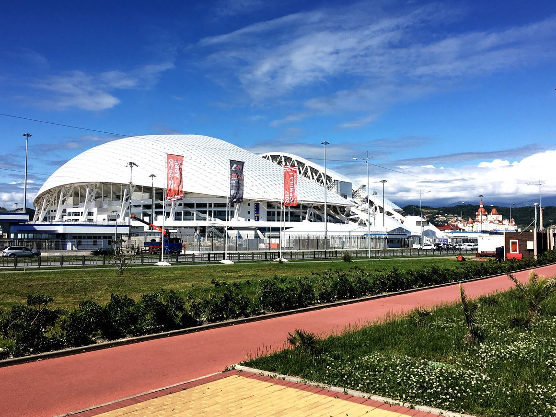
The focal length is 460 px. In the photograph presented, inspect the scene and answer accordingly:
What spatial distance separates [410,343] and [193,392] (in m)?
4.51

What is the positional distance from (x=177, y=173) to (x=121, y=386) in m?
39.6

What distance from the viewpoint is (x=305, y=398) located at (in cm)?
632

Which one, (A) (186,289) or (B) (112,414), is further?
(A) (186,289)

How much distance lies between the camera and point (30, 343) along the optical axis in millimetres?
8931

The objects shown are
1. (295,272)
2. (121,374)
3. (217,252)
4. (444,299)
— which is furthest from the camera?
(217,252)

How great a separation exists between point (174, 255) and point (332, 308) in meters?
31.0

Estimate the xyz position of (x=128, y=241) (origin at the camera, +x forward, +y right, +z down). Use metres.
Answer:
(57.39, -18.54, 4.09)

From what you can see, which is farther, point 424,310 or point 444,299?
point 444,299

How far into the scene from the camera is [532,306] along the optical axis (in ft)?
36.0

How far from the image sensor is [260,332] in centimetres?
1102

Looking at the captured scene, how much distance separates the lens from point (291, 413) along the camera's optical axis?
5.77 metres

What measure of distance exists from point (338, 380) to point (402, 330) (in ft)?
11.9

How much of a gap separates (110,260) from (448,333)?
3215 centimetres

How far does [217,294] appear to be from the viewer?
14240mm

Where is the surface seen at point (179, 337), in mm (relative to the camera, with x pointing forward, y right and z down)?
(10595, -2262, 2942)

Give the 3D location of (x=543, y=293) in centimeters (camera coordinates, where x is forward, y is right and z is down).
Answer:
(1082, 619, 198)

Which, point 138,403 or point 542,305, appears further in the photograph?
point 542,305

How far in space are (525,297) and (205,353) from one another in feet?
27.6

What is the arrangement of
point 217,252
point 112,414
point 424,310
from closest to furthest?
point 112,414
point 424,310
point 217,252

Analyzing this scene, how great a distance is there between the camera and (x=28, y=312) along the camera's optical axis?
9.25 m

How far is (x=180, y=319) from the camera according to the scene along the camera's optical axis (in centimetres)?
1138

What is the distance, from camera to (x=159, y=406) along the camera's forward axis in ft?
19.8
